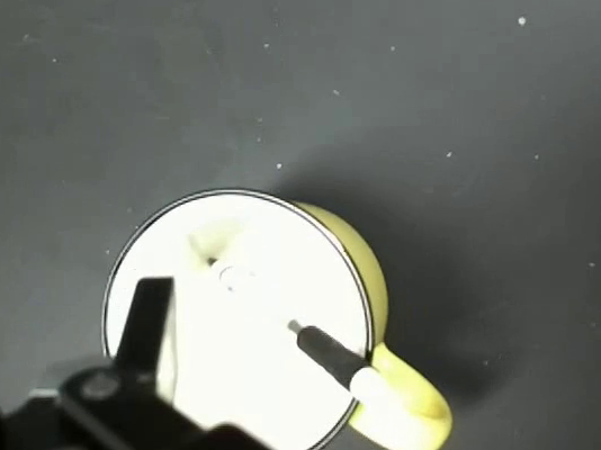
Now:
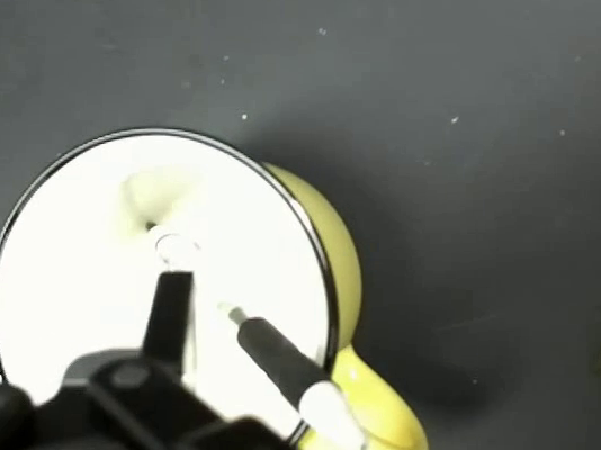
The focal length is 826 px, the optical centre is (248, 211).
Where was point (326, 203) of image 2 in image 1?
[352, 229]
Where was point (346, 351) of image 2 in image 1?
[380, 346]
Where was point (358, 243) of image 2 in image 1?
[380, 259]
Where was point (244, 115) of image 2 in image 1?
[279, 164]
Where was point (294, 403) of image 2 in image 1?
[346, 385]
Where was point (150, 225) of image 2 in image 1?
[211, 260]
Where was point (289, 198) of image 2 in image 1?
[325, 230]
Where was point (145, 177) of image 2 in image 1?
[207, 225]
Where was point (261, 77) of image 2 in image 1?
[290, 132]
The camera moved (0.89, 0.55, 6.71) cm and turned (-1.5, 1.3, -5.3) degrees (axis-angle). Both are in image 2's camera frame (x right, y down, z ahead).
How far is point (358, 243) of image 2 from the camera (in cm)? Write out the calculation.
Same point in image 1: (380, 259)
Lens distortion: small
Corrected for the turn = (380, 259) rotated by (1.5, -1.3, 5.3) degrees = (357, 248)
Parallax in y = 248 - 243 = 5 px, too small to triangulate
Depth by eye ≈ 28.3 cm
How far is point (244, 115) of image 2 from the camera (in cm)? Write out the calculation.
Same point in image 1: (279, 164)
Lens distortion: small
Corrected for the turn = (279, 164) rotated by (1.5, -1.3, 5.3) degrees = (266, 145)
Parallax in y = 145 - 115 = 30 px
Pixels from centre = 145 - 211 = -66 px
Depth = (focal length * move down - pixels from centre * move ahead) / parallax = (826 * 0.55 - (-66) * 6.71) / 30 = (454.3 - (-442.86)) / 30 = 897.16 / 30 = 29.9 cm
